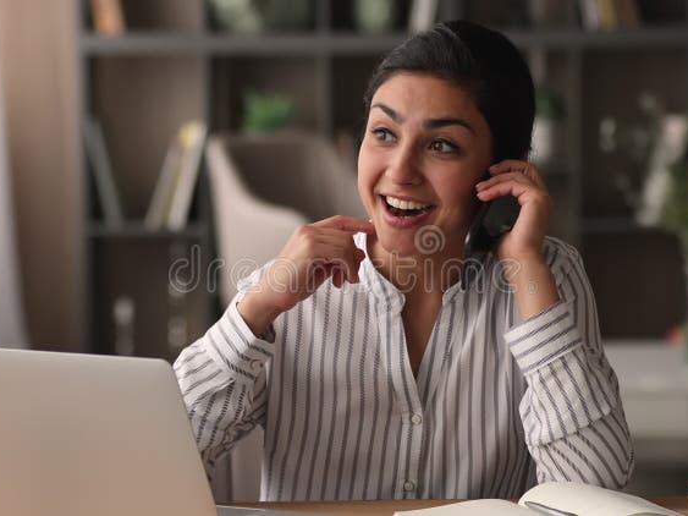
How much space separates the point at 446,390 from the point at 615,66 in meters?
3.47

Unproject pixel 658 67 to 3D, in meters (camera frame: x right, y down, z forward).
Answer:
(1.20, -0.73, 4.67)

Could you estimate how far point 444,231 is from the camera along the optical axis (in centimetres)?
145

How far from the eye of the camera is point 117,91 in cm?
469

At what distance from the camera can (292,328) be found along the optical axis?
1469 millimetres

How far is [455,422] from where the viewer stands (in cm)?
145

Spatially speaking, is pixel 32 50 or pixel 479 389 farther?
pixel 32 50

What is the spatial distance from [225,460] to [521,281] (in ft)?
1.50

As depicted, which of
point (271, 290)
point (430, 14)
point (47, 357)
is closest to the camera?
point (47, 357)

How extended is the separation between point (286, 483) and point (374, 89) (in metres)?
0.49

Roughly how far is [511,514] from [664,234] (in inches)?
149

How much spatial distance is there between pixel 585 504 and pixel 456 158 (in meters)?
0.48

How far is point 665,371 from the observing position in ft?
10.2

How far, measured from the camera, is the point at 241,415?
1403 millimetres

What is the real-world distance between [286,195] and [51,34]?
3.88 feet

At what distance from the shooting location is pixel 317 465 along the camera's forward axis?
1.49 meters

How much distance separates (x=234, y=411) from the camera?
1.40 meters

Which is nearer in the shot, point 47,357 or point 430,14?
point 47,357

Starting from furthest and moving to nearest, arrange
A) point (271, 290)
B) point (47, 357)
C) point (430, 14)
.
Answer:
point (430, 14), point (271, 290), point (47, 357)

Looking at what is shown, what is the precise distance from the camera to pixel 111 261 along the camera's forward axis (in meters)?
4.77

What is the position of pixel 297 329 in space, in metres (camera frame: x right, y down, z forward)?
(-0.06, 0.09, 1.47)

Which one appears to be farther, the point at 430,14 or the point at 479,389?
the point at 430,14

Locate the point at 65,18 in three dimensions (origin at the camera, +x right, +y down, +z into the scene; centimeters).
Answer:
(-104, -89, 459)
